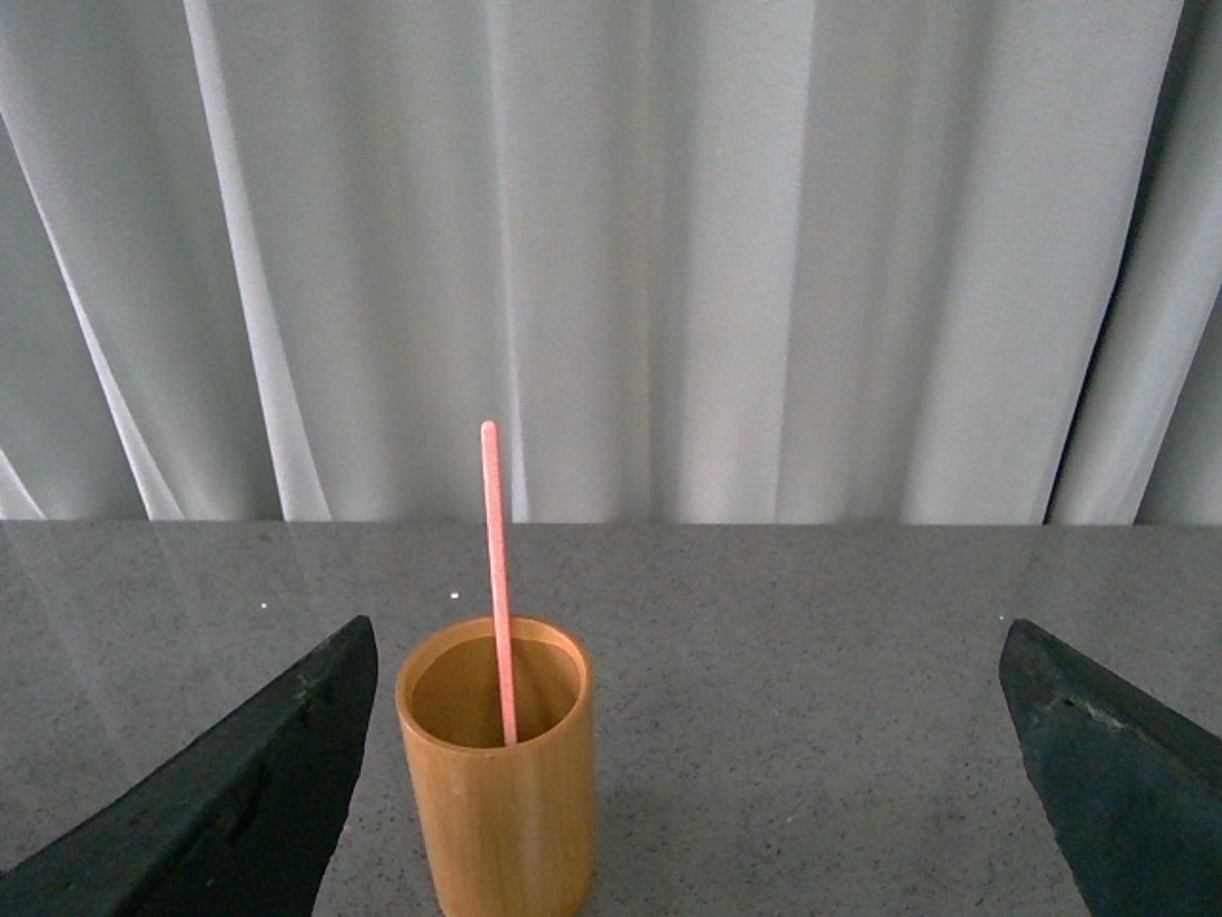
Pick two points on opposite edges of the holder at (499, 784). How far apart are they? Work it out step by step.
True size ≈ 7.5 cm
Edges: (408, 768), (591, 765)
Apparent size = √((591 − 408)² + (768 − 765)²) = 183 px
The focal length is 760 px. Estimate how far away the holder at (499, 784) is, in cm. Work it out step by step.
Distance from the camera = focal length × true size ÷ apparent size = 760 × 7.5 ÷ 183 = 31.1 cm
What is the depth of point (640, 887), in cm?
36.9
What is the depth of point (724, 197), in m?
0.516
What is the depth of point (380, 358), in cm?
59.5
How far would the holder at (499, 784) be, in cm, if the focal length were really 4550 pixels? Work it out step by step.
Distance from the camera = focal length × true size ÷ apparent size = 4550 × 7.5 ÷ 183 = 186.5 cm
